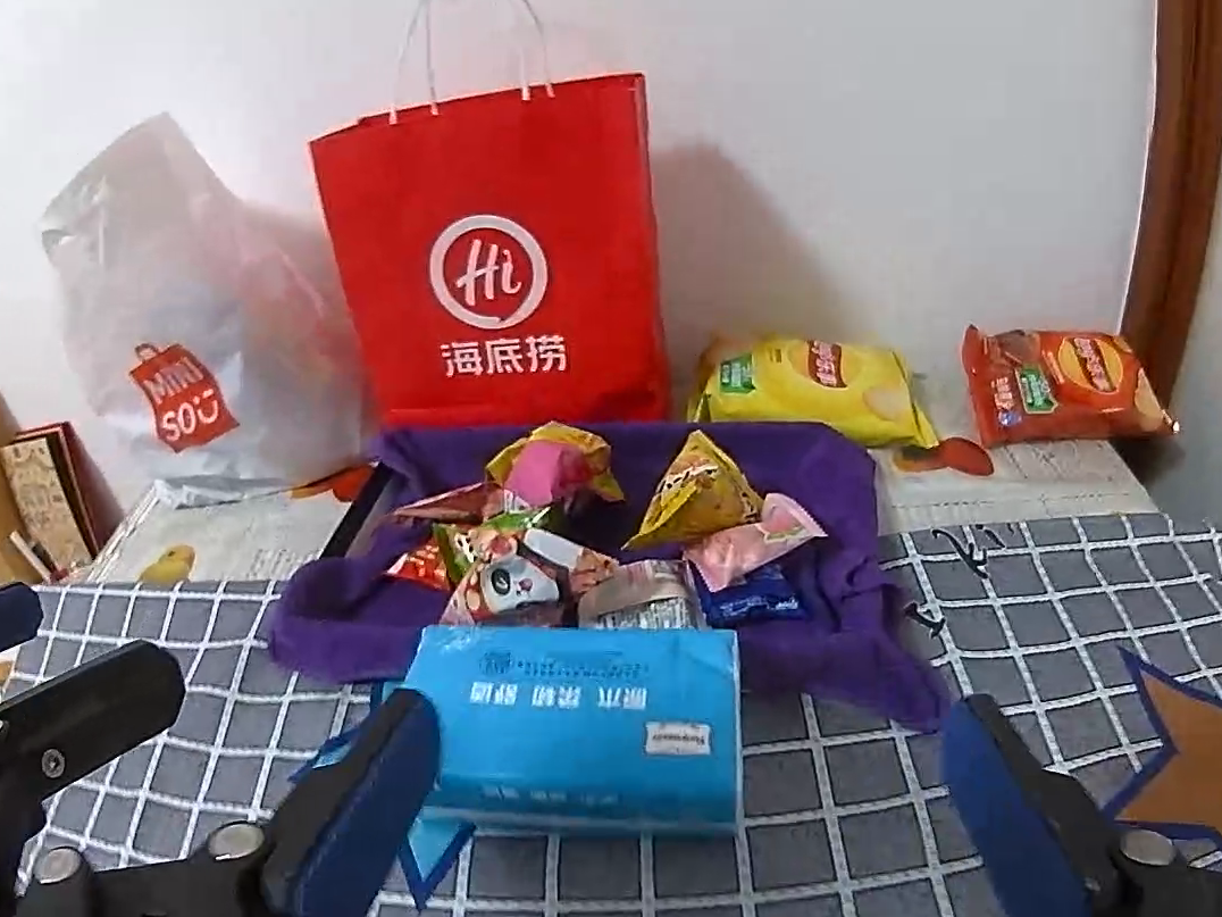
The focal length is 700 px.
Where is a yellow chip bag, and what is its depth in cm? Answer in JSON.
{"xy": [858, 390], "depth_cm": 52.6}
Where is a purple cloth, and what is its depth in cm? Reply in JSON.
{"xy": [813, 651], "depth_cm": 33.5}
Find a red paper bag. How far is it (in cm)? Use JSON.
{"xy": [492, 226], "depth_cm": 42.2}
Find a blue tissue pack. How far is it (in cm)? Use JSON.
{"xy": [561, 728], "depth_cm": 27.6}
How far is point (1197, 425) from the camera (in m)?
0.540
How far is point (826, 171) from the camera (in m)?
0.526
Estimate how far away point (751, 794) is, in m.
0.310
